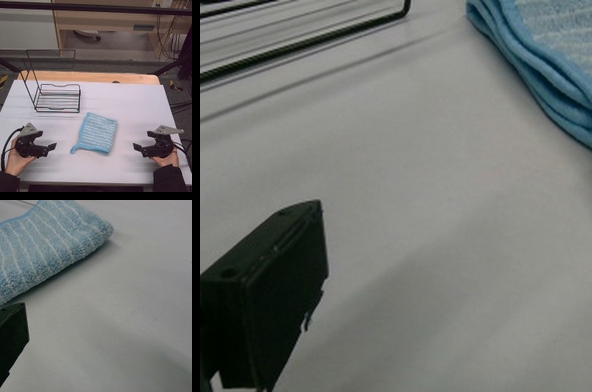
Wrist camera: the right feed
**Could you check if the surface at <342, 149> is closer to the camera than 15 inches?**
Yes

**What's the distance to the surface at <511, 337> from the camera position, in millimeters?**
Approx. 127 millimeters

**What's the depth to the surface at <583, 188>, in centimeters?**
Approx. 16.7 centimeters

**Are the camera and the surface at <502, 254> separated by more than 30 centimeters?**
No

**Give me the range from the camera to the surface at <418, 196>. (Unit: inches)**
Approx. 6.3 inches

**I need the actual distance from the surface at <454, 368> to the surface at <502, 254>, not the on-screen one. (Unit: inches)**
Approx. 2.0 inches

